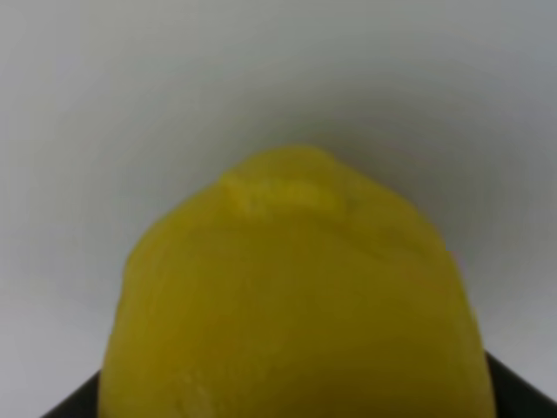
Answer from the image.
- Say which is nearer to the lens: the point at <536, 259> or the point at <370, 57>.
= point at <370, 57>
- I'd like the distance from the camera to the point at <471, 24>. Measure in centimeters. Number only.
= 11.8
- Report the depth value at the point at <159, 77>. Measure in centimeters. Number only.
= 12.7
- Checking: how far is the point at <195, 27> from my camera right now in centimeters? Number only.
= 12.1
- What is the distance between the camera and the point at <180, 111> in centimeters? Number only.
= 13.0
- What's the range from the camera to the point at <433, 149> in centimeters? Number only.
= 13.3
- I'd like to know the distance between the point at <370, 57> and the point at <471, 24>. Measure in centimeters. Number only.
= 2.3
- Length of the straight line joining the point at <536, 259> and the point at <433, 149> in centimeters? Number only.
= 4.5
